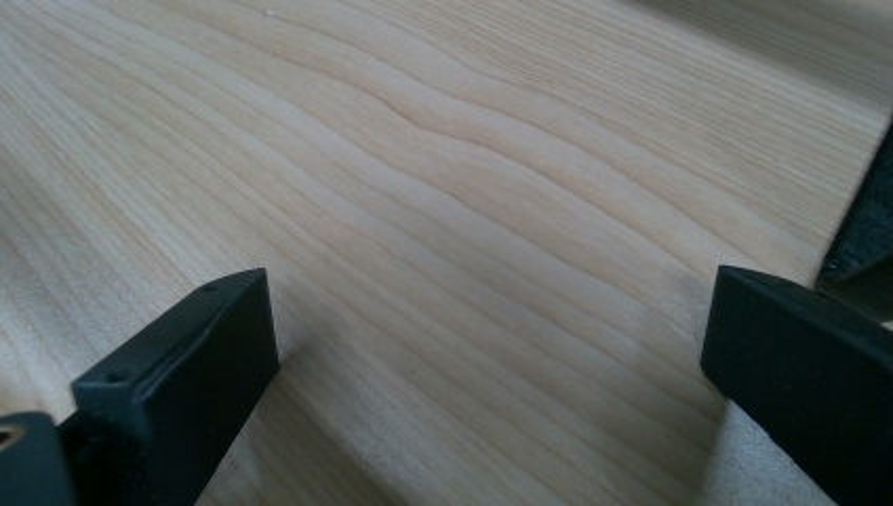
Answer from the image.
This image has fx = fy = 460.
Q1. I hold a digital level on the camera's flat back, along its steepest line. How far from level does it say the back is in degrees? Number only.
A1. 28

